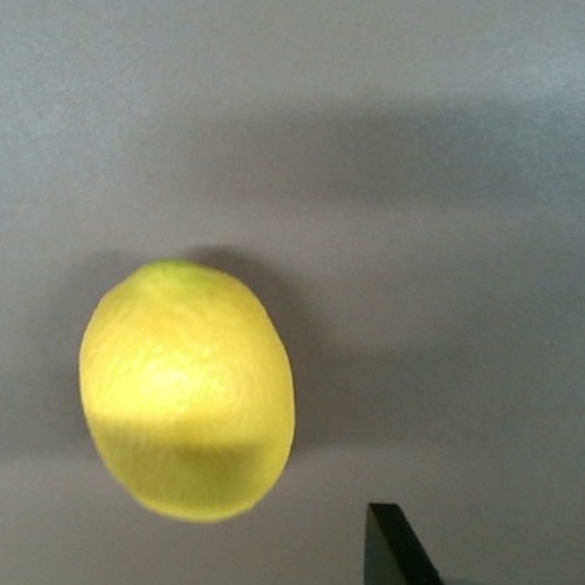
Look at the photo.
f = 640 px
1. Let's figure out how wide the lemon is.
6.0 centimetres.
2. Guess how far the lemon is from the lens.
16.9 centimetres.
